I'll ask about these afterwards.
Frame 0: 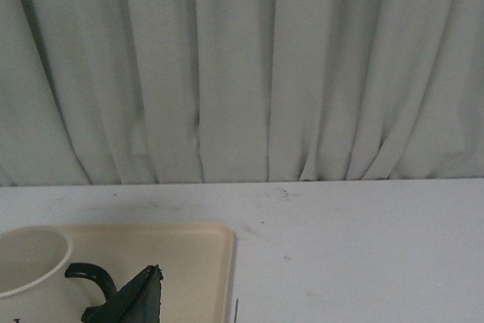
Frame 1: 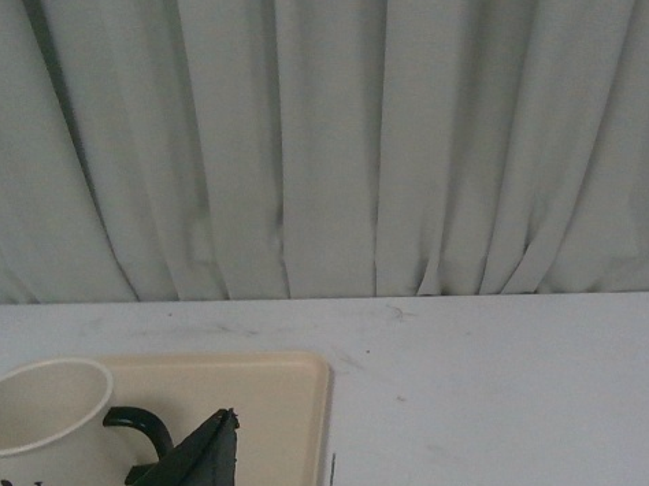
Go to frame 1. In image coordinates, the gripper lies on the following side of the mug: right.
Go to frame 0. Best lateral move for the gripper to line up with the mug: left.
